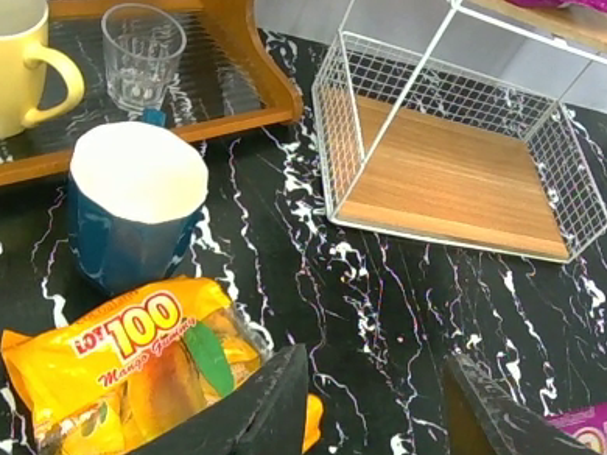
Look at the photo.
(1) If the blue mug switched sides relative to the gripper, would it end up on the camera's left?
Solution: no
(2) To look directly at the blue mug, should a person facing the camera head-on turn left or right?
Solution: right
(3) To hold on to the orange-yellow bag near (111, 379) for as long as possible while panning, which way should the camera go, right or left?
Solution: left
